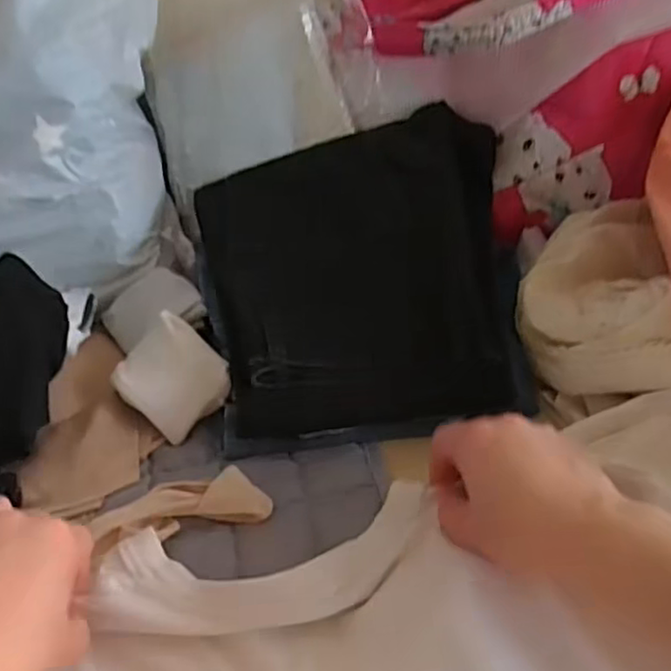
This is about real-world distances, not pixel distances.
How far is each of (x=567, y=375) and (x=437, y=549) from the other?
173mm

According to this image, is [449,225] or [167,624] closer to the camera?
[167,624]

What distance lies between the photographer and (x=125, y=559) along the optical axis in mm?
387

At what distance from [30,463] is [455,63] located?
0.473m

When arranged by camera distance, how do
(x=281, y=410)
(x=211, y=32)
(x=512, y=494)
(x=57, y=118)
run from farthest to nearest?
(x=211, y=32)
(x=57, y=118)
(x=281, y=410)
(x=512, y=494)

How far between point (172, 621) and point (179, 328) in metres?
0.206

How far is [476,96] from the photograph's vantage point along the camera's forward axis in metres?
0.604

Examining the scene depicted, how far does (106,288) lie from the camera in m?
0.571

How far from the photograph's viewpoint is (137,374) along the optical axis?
1.587 feet

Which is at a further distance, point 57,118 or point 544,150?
point 544,150

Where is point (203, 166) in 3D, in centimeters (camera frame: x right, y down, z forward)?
(-13.5, -17.3, 69.5)

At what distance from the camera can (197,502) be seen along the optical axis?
420mm

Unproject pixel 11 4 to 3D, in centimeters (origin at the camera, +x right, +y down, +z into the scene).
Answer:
(-23.7, -24.2, 49.8)

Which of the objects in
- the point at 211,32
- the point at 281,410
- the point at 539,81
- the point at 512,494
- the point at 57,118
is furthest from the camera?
the point at 211,32

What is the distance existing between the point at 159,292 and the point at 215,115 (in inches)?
8.91

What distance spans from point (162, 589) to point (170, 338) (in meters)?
0.182

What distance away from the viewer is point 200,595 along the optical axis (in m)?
0.377

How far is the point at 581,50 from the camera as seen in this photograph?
55.3 cm

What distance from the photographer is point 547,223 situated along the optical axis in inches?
24.29

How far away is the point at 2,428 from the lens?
0.456 meters

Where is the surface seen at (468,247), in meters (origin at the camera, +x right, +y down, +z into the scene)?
(0.103, -0.069, 0.530)

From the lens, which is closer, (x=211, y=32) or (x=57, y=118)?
(x=57, y=118)

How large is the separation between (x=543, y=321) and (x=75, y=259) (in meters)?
0.377
